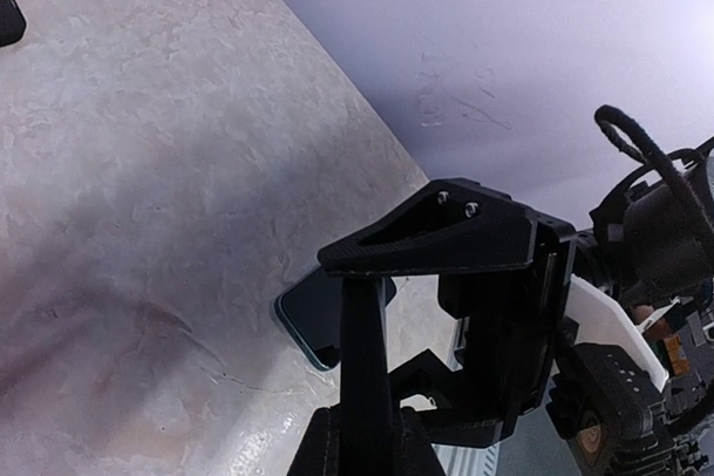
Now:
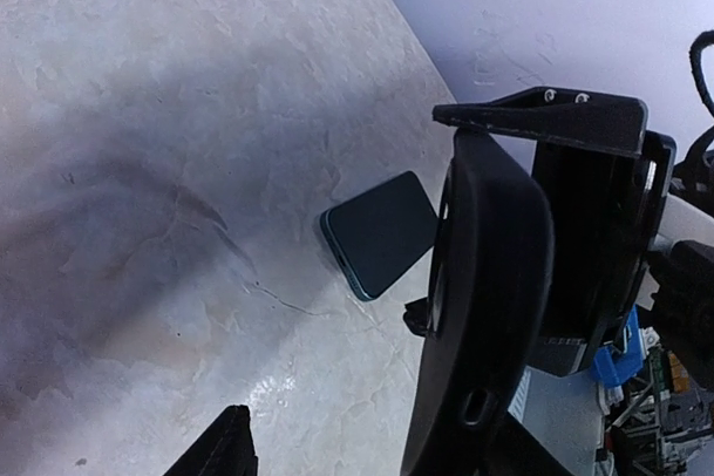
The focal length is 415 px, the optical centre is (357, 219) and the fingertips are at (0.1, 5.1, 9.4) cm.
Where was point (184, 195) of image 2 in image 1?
[150, 309]
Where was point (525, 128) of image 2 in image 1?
[405, 266]
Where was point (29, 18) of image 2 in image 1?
out of view
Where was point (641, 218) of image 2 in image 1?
[545, 306]
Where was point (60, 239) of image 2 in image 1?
[54, 367]
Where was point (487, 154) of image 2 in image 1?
[353, 323]
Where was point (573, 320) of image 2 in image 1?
[492, 399]
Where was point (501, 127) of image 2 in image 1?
[380, 271]
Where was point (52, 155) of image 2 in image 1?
[33, 295]
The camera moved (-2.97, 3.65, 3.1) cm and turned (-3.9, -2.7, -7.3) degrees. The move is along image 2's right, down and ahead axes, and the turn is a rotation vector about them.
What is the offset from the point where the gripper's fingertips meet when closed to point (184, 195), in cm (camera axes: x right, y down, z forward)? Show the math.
Match in image 1: (150, 309)
Lens distortion: too large to triangulate
Depth ≈ 20.6 cm
Right of the camera ≈ -9.1 cm
Down from the camera ≈ -1.3 cm
From the fingertips = (right, down, depth) - fingertips = (-9.1, -1.3, 20.6) - (0.1, 5.1, 9.4) = (-9.2, -6.4, 11.2) cm
Is that point where the fingertips would close? no
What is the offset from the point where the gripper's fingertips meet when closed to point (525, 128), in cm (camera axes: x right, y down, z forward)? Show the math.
Match in image 1: (405, 266)
Lens distortion: large, but it has little effect on this depth
With the camera's turn undone = (405, 266) rotated by (3.9, 2.7, 7.3) degrees = (420, 245)
Disparity in y = 245 - 128 = 117 px
Pixels from centre = 245 - 219 = 26 px
Depth = (focal length · move down - pixels from centre · move ahead) / disparity = (415 · 3.65 - 26 · 3.1) / 117 = (1514.75 - 80.6) / 117 = 1434.15 / 117 = 12.3 cm
Right of the camera ≈ 5.3 cm
Down from the camera ≈ -2.9 cm
From the fingertips = (right, down, depth) - fingertips = (5.3, -2.9, 12.3) - (0.1, 5.1, 9.4) = (5.2, -8.0, 2.9) cm
Is that point where the fingertips would close? no
